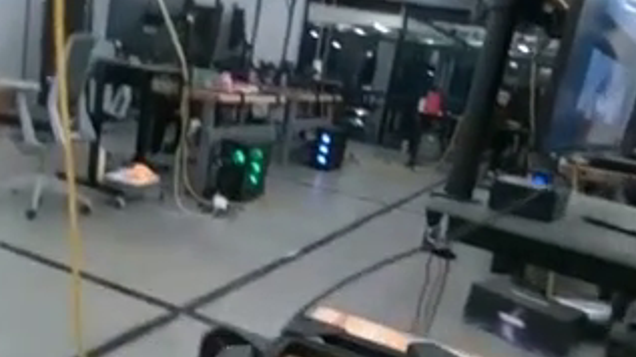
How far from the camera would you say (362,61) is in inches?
237.40

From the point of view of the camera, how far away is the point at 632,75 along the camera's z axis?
1.275 metres

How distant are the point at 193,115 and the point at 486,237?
3.945 meters

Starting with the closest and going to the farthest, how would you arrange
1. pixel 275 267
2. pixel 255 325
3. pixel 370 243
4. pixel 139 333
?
pixel 139 333, pixel 255 325, pixel 275 267, pixel 370 243

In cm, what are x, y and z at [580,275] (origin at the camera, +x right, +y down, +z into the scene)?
(38.1, 14.4, 96.9)

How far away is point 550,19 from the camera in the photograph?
43.91 inches

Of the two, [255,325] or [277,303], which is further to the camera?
[277,303]

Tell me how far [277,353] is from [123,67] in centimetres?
377.4

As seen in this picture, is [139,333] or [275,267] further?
[275,267]

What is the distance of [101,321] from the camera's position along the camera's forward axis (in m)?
2.565

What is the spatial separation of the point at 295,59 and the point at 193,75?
1.421 m

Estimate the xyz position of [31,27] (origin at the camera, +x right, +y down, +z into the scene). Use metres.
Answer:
(-2.707, -1.423, 6.089)

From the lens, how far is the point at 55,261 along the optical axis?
3.076 meters

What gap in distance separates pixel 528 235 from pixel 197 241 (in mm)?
3024

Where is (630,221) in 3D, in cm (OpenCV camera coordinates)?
(54.3, 7.9, 117.5)

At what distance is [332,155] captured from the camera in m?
6.088

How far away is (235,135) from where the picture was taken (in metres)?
4.876

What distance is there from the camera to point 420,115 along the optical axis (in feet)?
19.572

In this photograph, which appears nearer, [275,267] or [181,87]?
[275,267]

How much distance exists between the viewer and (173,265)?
335.7cm

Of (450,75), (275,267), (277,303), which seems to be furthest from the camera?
(450,75)

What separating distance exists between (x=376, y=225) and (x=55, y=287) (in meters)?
2.728

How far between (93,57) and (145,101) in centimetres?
70.7
